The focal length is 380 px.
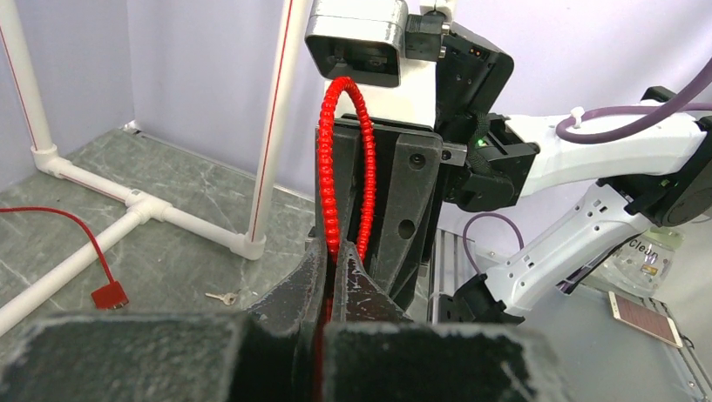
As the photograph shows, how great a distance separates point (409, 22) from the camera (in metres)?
0.160

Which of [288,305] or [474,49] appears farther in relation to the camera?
[474,49]

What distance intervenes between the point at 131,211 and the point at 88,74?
276mm

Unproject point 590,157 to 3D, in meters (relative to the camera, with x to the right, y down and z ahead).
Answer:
(0.206, -0.038, 0.330)

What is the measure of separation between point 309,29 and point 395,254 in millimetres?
108

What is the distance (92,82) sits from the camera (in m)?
0.675

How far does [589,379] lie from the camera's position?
2.107ft

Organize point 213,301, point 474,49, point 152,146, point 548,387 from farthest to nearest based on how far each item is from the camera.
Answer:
point 152,146, point 213,301, point 474,49, point 548,387

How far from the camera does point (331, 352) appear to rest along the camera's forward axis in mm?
32

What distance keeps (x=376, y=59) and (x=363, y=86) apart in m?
0.024

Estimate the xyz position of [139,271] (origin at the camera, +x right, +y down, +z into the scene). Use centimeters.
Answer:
(-31.6, 10.2, 54.2)

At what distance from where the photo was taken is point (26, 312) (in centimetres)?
44.1

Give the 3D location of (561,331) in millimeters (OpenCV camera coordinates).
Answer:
(391, 248, 712)

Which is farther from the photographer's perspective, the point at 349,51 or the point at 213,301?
the point at 213,301

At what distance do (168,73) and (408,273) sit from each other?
29.03 inches

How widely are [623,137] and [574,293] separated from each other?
0.605 m

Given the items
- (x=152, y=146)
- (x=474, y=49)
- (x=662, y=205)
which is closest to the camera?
(x=474, y=49)

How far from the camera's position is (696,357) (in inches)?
30.42

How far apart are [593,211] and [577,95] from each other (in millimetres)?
279

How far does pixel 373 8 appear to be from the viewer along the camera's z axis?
0.156m

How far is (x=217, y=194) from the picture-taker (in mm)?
715

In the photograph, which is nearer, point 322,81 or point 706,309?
point 322,81

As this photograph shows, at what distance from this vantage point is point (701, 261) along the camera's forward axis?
3.030 ft
